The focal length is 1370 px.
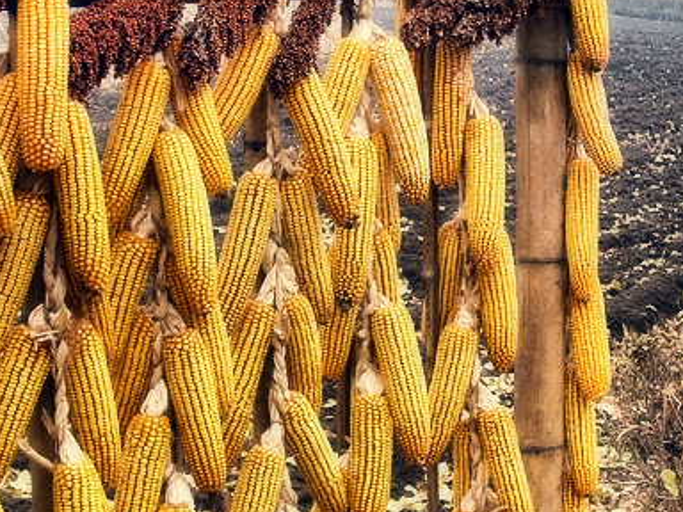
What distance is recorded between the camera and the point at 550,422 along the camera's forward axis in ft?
14.2

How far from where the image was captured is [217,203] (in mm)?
13756

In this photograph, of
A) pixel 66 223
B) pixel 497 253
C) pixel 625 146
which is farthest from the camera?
pixel 625 146

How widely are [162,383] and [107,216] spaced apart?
40 cm

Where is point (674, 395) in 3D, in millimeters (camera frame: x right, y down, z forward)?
(1306, 549, 5463)

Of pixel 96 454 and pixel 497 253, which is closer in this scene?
pixel 96 454

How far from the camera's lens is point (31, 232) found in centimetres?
268

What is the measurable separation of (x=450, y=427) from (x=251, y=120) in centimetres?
105

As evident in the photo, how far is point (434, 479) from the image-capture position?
13.6 feet

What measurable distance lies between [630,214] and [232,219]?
37.8 feet

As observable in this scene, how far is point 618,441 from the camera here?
6573 millimetres

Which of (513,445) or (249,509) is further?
(513,445)

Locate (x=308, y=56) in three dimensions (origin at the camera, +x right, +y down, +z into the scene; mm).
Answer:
(-77, -464, 3184)

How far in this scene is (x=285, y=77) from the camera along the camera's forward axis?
3.15 m

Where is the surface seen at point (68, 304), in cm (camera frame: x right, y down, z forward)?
(-55, 10, 275)

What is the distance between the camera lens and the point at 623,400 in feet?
22.0

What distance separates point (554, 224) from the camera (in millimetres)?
4242

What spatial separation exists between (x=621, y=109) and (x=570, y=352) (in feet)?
59.7

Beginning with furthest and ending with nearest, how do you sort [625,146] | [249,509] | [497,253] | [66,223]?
[625,146] > [497,253] > [249,509] > [66,223]

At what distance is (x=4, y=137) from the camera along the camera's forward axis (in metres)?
2.62

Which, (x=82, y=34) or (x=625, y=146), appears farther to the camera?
(x=625, y=146)

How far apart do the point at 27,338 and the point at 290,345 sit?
788mm

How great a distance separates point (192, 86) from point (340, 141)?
418mm
